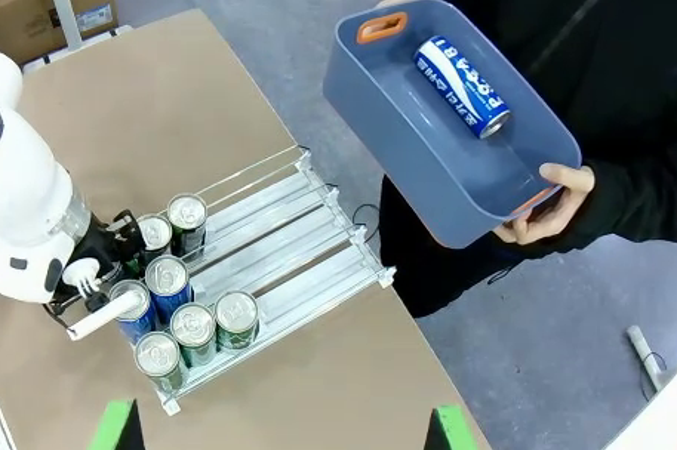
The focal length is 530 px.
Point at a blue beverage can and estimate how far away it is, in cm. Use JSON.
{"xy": [168, 280], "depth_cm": 61.6}
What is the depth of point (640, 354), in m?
1.722
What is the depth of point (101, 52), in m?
0.910
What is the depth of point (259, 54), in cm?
205.2
